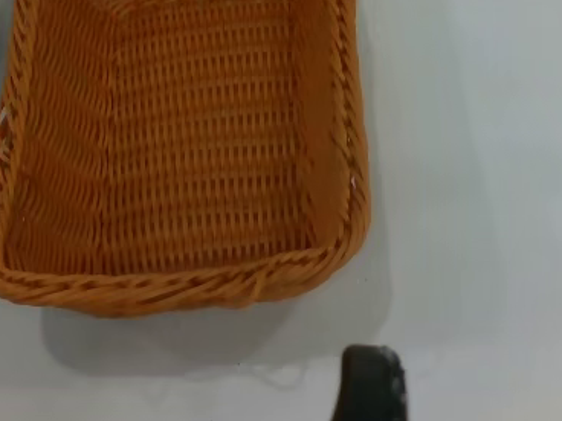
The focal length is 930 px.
- From where the camera stands, is the brown basket at 176,89 or the point at 371,290 closer?
- The point at 371,290, it seems.
- Which is the more distant of the point at 344,220 and the point at 431,63?
- The point at 431,63 is farther.
- How far does the brown basket at 176,89 sit from the point at 338,324? Use cm. No need to be exact.
- Looks like 19 centimetres.
- For the point at 345,200 and the point at 338,324, which is farther from the camera?
- The point at 338,324 sits farther back.
- Range to the point at 228,420? Use cm. No need to be exact.
- Close to 49 centimetres.
- Tell me how far into the scene the point at 310,136 sits, measured from the camera. Use cm. No need to be exact.
- It's 54 centimetres away.
